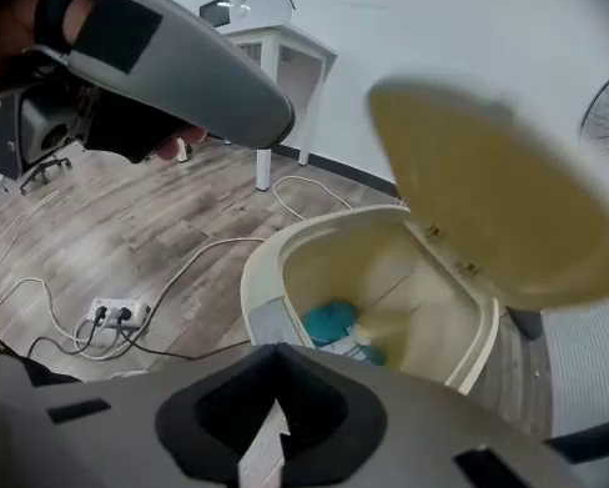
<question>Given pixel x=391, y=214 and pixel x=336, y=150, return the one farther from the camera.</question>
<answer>It's pixel x=336, y=150.</answer>
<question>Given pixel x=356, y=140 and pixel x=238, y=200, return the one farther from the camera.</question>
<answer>It's pixel x=356, y=140.</answer>
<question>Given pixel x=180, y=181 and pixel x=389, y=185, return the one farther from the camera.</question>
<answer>It's pixel x=389, y=185.</answer>
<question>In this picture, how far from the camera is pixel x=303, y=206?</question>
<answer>Estimated at 1005 mm.</answer>
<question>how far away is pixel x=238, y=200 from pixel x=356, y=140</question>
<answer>Estimated: 873 mm.</answer>
